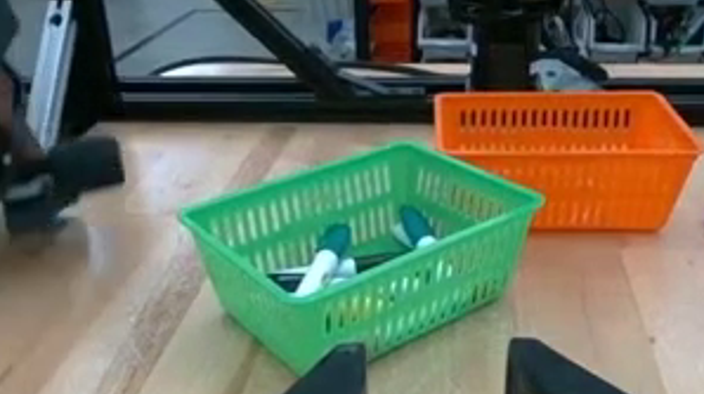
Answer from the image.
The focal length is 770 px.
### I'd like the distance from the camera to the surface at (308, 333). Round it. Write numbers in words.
thirty-two centimetres

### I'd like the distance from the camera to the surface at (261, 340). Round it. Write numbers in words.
thirty-six centimetres

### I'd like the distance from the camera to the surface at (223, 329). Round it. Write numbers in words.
thirty-eight centimetres

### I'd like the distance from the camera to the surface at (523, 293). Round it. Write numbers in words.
forty centimetres

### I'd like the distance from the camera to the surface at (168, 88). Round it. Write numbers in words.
seventy centimetres

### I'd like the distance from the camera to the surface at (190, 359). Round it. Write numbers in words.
thirty-six centimetres

